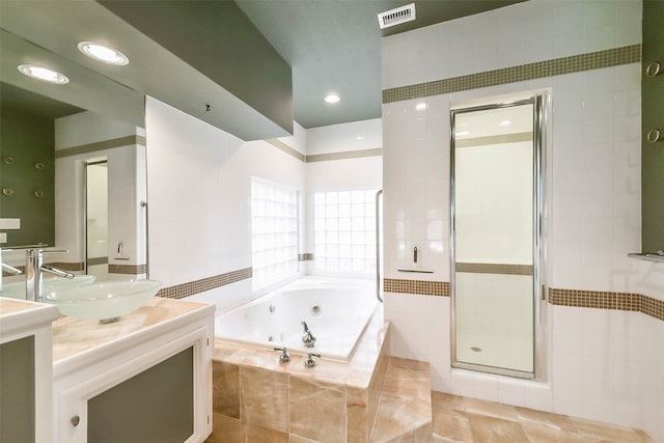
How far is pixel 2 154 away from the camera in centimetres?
112

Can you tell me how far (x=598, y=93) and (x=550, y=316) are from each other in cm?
147

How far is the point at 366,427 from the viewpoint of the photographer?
120cm

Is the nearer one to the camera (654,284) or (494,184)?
(654,284)

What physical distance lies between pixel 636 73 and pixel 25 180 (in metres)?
3.37

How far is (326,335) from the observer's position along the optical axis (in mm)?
2840

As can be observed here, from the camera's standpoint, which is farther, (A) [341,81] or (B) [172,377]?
(A) [341,81]

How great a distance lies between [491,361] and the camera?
6.64ft

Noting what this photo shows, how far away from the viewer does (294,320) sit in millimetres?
2951

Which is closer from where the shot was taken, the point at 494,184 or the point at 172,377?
the point at 172,377

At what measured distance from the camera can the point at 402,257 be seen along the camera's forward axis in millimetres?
2035

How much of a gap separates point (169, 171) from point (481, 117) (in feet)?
8.17

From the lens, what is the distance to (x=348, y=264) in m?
3.80

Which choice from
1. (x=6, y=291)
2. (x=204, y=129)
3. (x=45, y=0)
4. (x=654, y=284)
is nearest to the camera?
(x=45, y=0)

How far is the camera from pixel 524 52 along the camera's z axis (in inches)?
68.9

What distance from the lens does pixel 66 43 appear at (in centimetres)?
117

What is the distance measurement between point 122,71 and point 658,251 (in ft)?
10.1

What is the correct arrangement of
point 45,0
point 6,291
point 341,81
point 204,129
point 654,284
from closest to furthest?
point 45,0, point 6,291, point 654,284, point 204,129, point 341,81

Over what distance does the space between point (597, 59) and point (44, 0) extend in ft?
9.25

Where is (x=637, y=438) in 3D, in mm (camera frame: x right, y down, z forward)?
(1786, 1267, 1507)

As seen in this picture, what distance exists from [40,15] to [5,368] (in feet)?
4.25

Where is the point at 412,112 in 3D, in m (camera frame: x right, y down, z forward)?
(0.62, -0.84, 1.99)

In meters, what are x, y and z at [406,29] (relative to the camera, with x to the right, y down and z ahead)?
(0.56, -1.46, 1.96)
